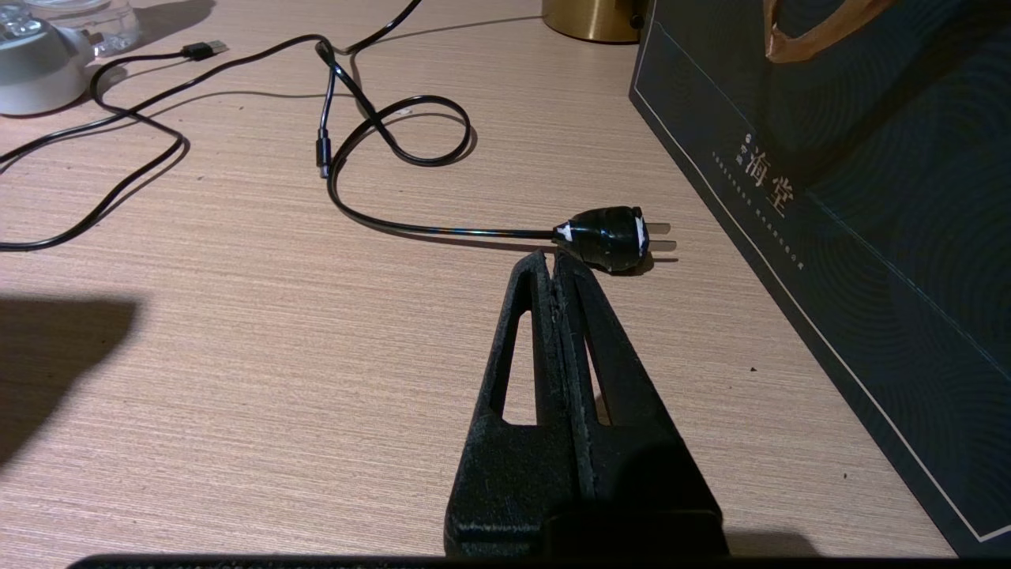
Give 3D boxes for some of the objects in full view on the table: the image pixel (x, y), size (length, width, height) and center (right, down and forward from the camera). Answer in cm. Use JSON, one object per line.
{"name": "black power plug", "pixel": [617, 239], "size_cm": [5.7, 2.3, 2.3], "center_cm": [5.3, -2.0, 25.4]}

